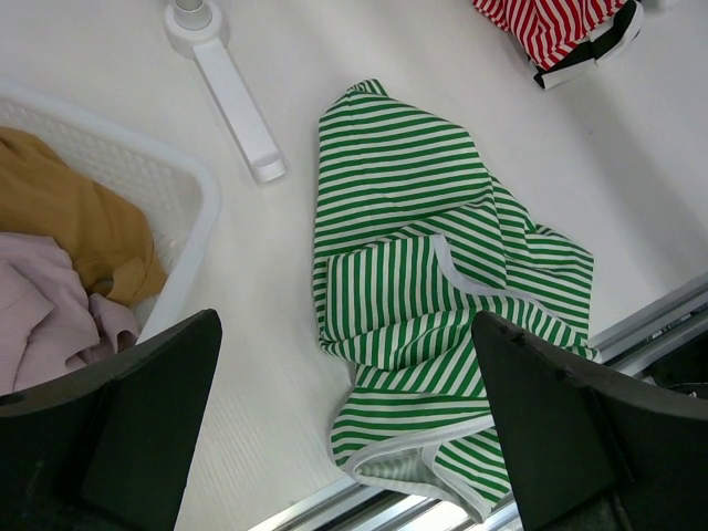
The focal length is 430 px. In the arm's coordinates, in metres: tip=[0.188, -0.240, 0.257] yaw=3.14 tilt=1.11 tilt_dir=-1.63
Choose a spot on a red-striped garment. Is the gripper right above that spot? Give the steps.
Red-striped garment: pixel (549, 28)
Where the gripper would land: (323, 354)
Gap right in the image ≈ 0.212 m
Gap up in the image ≈ 0.318 m
Image right, in the arm's axes = (cos(yaw), sin(yaw)) = (cos(3.14), sin(3.14)) = (-1.000, 0.002)
Image up, in the arm's axes = (-sin(yaw), cos(yaw)) = (-0.002, -1.000)
Move = gap right · image right + gap up · image up = 0.212 · (-1.000, 0.002) + 0.318 · (-0.002, -1.000) = (-0.213, -0.318) m
Target = tip + move = (0.188, -0.240) + (-0.213, -0.318) = (-0.025, -0.558) m
Length of the move = √((-0.213)² + (-0.318)²) = 0.383 m
Lined up (within 0.02 m)? 0.383 ≥ 0.02, so no
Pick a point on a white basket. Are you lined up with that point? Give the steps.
White basket: pixel (163, 181)
Where the gripper would land: (323, 354)
Gap right in the image ≈ -0.130 m
Gap up in the image ≈ 0.126 m
Image right, in the arm's axes = (cos(yaw), sin(yaw)) = (cos(3.14), sin(3.14)) = (-1.000, 0.002)
Image up, in the arm's axes = (-sin(yaw), cos(yaw)) = (-0.002, -1.000)
Move = gap right · image right + gap up · image up = -0.130 · (-1.000, 0.002) + 0.126 · (-0.002, -1.000) = (0.130, -0.126) m
Target = tip + move = (0.188, -0.240) + (0.130, -0.126) = (0.318, -0.366) m
Length of the move = √(0.130² + (-0.126)²) = 0.181 m
Lined up (within 0.02 m)? 0.181 ≥ 0.02, so no
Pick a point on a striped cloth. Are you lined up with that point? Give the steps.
Striped cloth: pixel (426, 243)
Where the gripper would land: (323, 354)
Gap right in the image ≈ 0.083 m
Gap up in the image ≈ 0.092 m
Image right, in the arm's axes = (cos(yaw), sin(yaw)) = (cos(3.14), sin(3.14)) = (-1.000, 0.002)
Image up, in the arm's axes = (-sin(yaw), cos(yaw)) = (-0.002, -1.000)
Move = gap right · image right + gap up · image up = 0.083 · (-1.000, 0.002) + 0.092 · (-0.002, -1.000) = (-0.083, -0.092) m
Target = tip + move = (0.188, -0.240) + (-0.083, -0.092) = (0.105, -0.332) m
Length of the move = √((-0.083)² + (-0.092)²) = 0.124 m
Lined up (within 0.02 m)? 0.124 ≥ 0.02, so no
